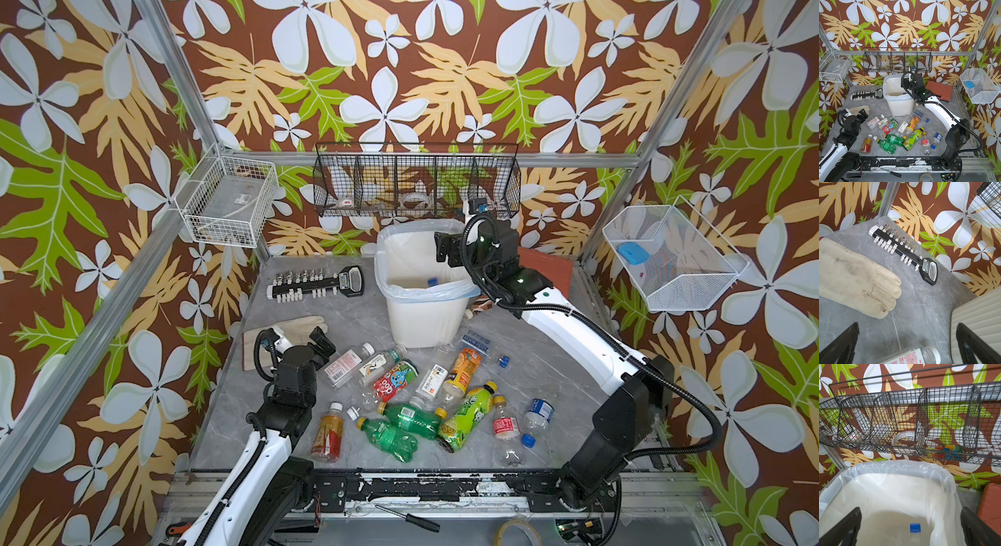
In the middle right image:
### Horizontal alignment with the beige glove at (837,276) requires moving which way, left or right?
Left.

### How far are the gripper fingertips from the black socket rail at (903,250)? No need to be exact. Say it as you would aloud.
Thirty-four centimetres.

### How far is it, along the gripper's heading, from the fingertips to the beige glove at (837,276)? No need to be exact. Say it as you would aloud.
Fifteen centimetres.

